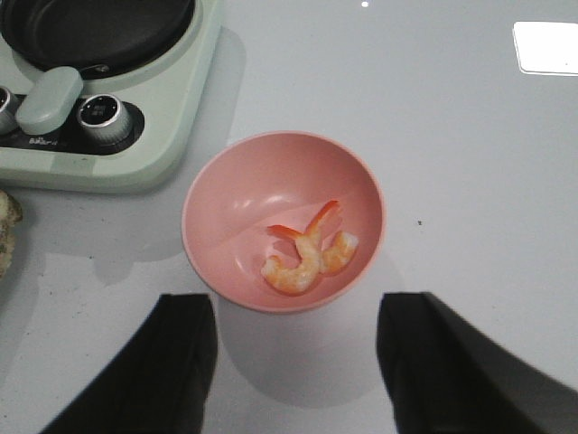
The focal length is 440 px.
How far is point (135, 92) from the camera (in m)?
0.35
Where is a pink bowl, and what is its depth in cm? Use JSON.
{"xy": [274, 178], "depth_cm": 34.4}
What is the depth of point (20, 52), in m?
0.36
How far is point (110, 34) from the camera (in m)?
0.39
